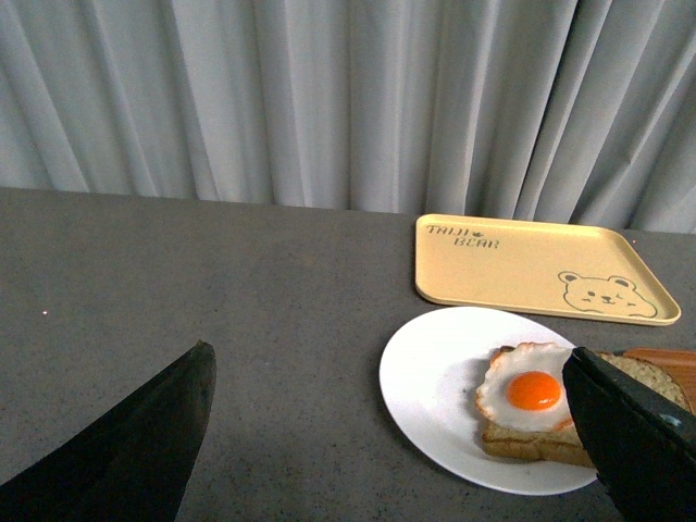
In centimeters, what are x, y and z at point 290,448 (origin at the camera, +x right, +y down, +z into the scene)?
(-4.6, 14.6, 34.9)

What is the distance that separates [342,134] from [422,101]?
132mm

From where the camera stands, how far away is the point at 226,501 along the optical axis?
310mm

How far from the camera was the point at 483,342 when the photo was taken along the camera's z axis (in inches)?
17.43

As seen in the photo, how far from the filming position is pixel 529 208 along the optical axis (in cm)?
67.9

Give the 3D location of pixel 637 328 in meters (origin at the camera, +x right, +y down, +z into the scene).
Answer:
(0.326, 0.069, 0.484)

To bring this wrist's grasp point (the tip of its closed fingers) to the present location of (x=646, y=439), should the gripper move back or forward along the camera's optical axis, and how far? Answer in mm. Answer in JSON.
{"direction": "back", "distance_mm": 26}

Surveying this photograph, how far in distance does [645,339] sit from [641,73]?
351mm

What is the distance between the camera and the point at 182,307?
1.674ft

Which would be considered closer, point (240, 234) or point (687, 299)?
point (687, 299)

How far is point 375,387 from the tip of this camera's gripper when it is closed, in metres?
0.318

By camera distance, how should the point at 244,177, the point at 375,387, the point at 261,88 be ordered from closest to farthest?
1. the point at 375,387
2. the point at 261,88
3. the point at 244,177

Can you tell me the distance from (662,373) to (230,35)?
654mm

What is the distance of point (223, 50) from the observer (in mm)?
629

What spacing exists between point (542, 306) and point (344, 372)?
0.847 ft

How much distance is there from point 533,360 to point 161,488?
0.368 m

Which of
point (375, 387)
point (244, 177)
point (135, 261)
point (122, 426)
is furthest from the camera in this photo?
point (244, 177)

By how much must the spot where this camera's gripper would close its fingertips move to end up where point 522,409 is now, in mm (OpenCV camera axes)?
(132, 93, 247)

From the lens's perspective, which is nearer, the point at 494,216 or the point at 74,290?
the point at 74,290

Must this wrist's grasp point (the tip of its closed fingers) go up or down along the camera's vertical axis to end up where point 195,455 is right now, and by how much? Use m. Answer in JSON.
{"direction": "down", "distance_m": 0.018}

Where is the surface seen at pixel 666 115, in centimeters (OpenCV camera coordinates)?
(44.4, -21.1, 59.9)

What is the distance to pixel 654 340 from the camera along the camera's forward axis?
466 mm

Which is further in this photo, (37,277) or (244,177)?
(244,177)

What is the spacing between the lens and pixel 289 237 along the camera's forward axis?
662 millimetres

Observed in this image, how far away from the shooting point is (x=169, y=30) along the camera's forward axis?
0.592m

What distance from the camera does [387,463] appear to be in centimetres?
33.7
